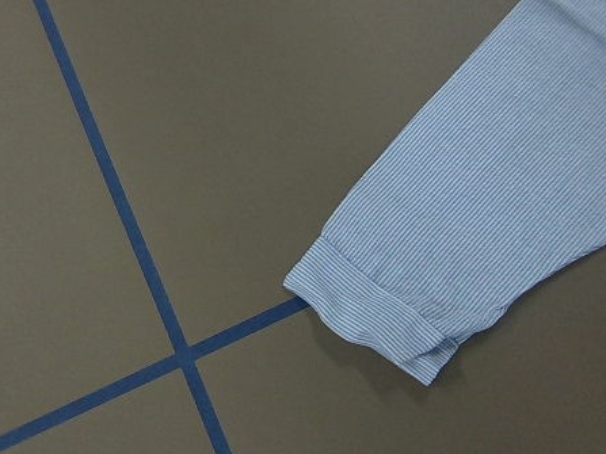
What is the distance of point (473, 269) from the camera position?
0.432 metres

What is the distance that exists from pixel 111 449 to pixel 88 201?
0.175m

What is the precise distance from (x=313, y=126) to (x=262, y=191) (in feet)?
0.200

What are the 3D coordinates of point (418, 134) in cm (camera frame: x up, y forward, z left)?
(6.6, 45.4, -8.2)

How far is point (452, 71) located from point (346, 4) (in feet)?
0.308

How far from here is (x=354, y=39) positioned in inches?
18.50

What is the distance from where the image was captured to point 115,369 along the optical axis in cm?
43.4

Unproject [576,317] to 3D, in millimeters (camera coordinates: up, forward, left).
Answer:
(-59, 427, -177)

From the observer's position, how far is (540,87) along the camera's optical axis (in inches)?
17.93

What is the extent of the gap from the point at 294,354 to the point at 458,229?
140 millimetres

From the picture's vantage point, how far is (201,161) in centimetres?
45.9

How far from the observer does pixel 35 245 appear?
0.453m

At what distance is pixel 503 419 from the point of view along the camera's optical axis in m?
0.417

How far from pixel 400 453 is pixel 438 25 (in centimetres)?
30.1

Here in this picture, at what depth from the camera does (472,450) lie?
0.415 metres

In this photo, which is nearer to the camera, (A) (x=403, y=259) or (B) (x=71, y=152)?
(A) (x=403, y=259)

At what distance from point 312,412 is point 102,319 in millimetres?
160

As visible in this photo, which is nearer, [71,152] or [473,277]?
[473,277]

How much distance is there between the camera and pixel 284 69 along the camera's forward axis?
468mm

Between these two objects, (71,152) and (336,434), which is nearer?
(336,434)

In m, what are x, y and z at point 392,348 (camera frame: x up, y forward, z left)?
(-0.079, 0.418, -0.057)
